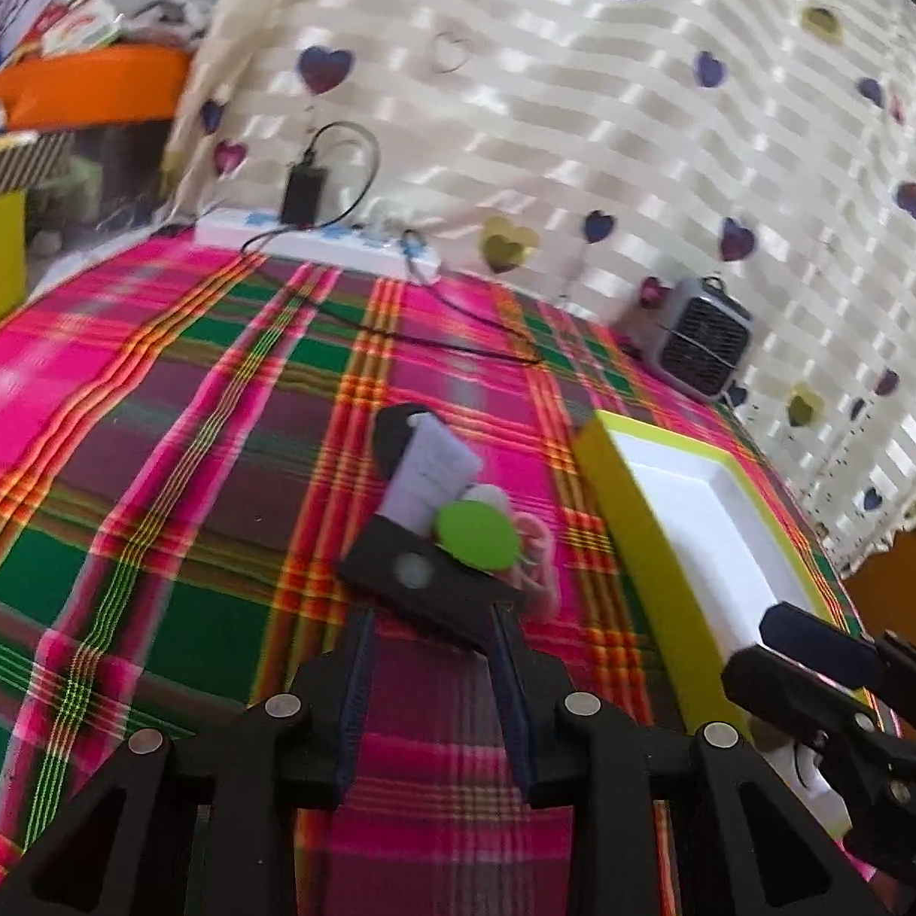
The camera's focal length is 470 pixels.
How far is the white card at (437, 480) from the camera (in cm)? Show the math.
True size ≈ 2.9 cm
Opposite edges: (400, 462), (461, 493)
Size in the image = √((461 - 400)² + (493 - 462)²) = 68 px
Depth = focal length · true size / size in the image = 470 · 2.9 / 68 = 20.0 cm
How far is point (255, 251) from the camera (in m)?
0.39
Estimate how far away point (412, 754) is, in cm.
13.3
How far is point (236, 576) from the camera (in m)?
0.16
